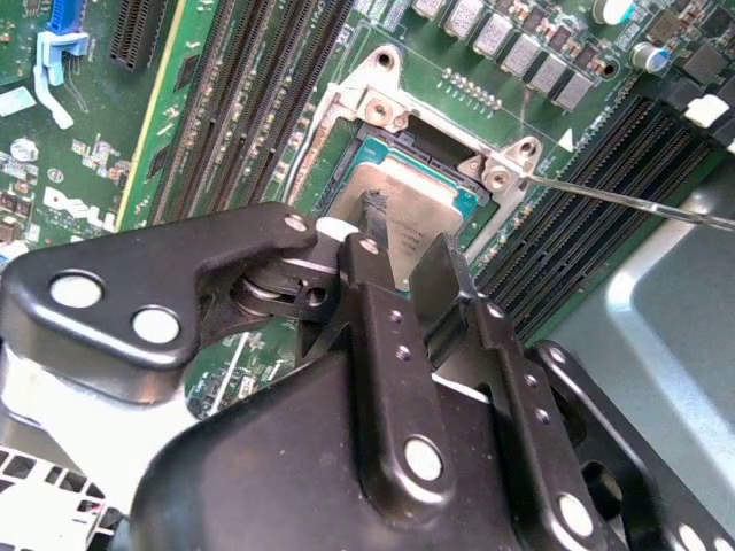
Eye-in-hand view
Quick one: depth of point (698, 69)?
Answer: approx. 135 mm
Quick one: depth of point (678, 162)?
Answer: approx. 153 mm
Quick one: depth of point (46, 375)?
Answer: approx. 64 mm
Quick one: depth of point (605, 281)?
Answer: approx. 184 mm
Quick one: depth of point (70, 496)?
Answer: approx. 231 mm
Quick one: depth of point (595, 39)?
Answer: approx. 135 mm
